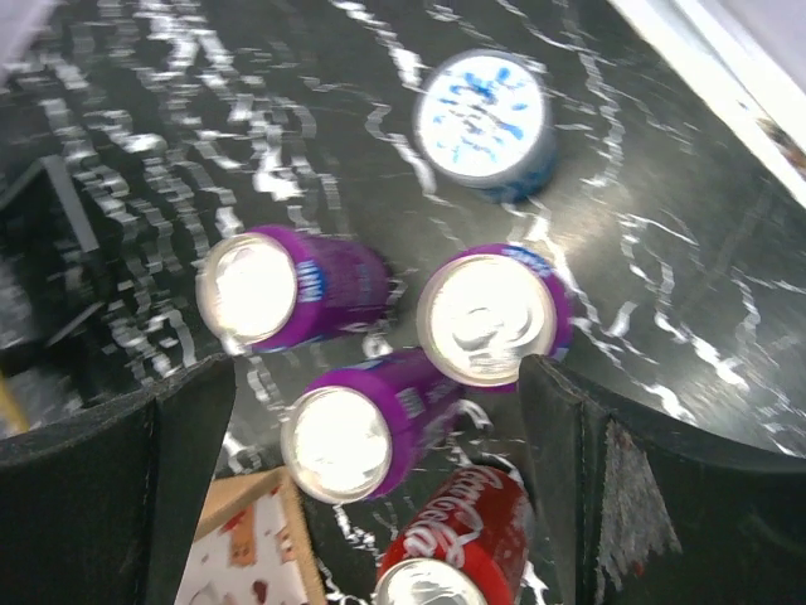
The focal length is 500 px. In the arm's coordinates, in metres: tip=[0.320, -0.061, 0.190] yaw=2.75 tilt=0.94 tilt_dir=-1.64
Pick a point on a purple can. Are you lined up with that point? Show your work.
Purple can: at (372, 380)
Spot straight below the gripper: (441, 346)
Offset right in the picture: about -0.036 m
Offset up in the picture: about -0.018 m
Picture right, in the arm's axes = (cos(yaw), sin(yaw)) = (cos(2.75), sin(2.75)) = (-0.924, 0.382)
Picture up, in the arm's axes = (-sin(yaw), cos(yaw)) = (-0.382, -0.924)
Move = offset right * picture right + offset up * picture up = -0.036 * (-0.924, 0.382) + (-0.018) * (-0.382, -0.924) = (0.040, 0.003) m
Goal = tip + move = (0.320, -0.061) + (0.040, 0.003) = (0.360, -0.058) m
Length of the move = sqrt(0.040^2 + 0.003^2) = 0.040 m
Lined up (within 0.02 m)? 0.040 >= 0.02, so no
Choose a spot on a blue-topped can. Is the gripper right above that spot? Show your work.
Blue-topped can: at (485, 120)
Spot straight below the gripper: (441, 346)
Offset right in the picture: about 0.010 m
Offset up in the picture: about 0.108 m
Picture right, in the arm's axes = (cos(yaw), sin(yaw)) = (cos(2.75), sin(2.75)) = (-0.924, 0.382)
Picture up, in the arm's axes = (-sin(yaw), cos(yaw)) = (-0.382, -0.924)
Move = offset right * picture right + offset up * picture up = 0.010 * (-0.924, 0.382) + 0.108 * (-0.382, -0.924) = (-0.050, -0.096) m
Goal = tip + move = (0.320, -0.061) + (-0.050, -0.096) = (0.270, -0.157) m
Length of the move = sqrt((-0.050)^2 + (-0.096)^2) = 0.108 m
Lined up (within 0.02 m)? 0.108 >= 0.02, so no
